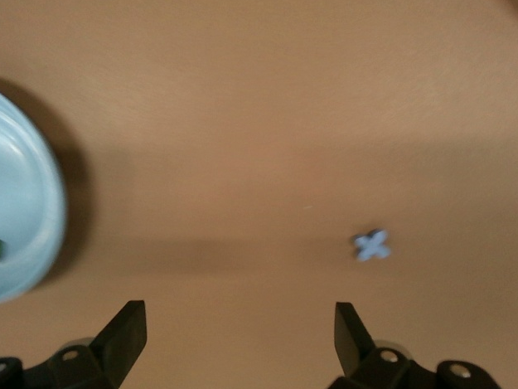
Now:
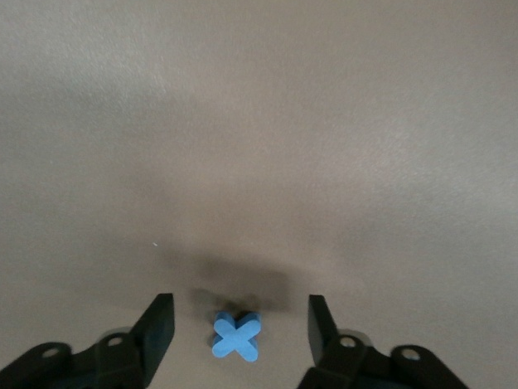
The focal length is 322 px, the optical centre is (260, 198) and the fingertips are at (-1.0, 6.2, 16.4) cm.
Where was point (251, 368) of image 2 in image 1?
[388, 261]
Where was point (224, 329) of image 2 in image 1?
[362, 243]
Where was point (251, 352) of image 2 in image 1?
[385, 250]
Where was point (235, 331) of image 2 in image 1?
[370, 241]
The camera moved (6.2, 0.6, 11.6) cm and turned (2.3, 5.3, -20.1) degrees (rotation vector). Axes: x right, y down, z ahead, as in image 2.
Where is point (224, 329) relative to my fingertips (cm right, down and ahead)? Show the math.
Match in image 1: (362, 243)
Lens distortion: small
With the camera's turn undone = (362, 243) rotated by (-2.3, -5.3, 20.1) degrees = (308, 282)
Shift in x = 308 − 224 = 84 px
Pixels from centre = 308 − 260 = 48 px
Depth = (focal length × move right − pixels from centre × move ahead) ÷ shift = (322 × 6.2 − 48 × 11.6) ÷ 84 = (1996.4 − 556.8) ÷ 84 = 1439.6 ÷ 84 = 17.1 cm
Right of the camera = (x − centre x) × depth ÷ focal length = (224 − 260) × 17.1 ÷ 322 = -1.9 cm
Down from the camera = (y − centre y) × depth ÷ focal length = (329 − 198) × 17.1 ÷ 322 = 7.0 cm
From the fingertips = (right, down, depth) − fingertips = (-1.9, 7.0, 17.1) − (-1.0, 6.2, 16.4) = (-0.9, 0.8, 0.7) cm
Between the fingers? maybe
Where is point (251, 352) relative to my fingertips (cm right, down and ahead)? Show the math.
Match in image 1: (385, 250)
Lens distortion: small
With the camera's turn undone = (385, 250) rotated by (-2.3, -5.3, 20.1) degrees = (327, 296)
Shift in x = 327 − 251 = 76 px
Pixels from centre = 327 − 260 = 67 px
Depth = (focal length × move right − pixels from centre × move ahead) ÷ shift = (322 × 6.2 − 67 × 11.6) ÷ 76 = (1996.4 − 777.2) ÷ 76 = 1219.2 ÷ 76 = 16.0 cm
Right of the camera = (x − centre x) × depth ÷ focal length = (251 − 260) × 16.0 ÷ 322 = -0.4 cm
Down from the camera = (y − centre y) × depth ÷ focal length = (352 − 198) × 16.0 ÷ 322 = 7.7 cm
From the fingertips = (right, down, depth) − fingertips = (-0.4, 7.7, 16.0) − (-1.0, 6.2, 16.4) = (0.6, 1.5, -0.4) cm
Between the fingers? maybe
